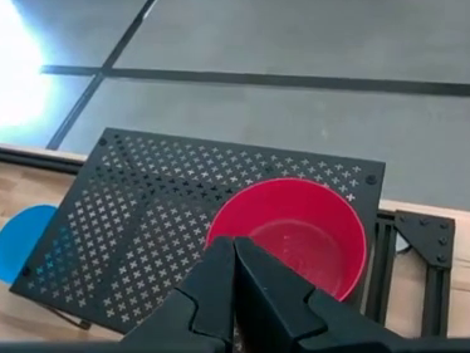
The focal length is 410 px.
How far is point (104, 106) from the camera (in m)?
2.08
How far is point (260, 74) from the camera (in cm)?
191.0
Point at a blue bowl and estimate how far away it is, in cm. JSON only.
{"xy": [18, 236], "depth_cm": 58.5}
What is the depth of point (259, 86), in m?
1.87
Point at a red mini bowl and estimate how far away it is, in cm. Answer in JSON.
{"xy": [285, 211], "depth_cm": 34.0}
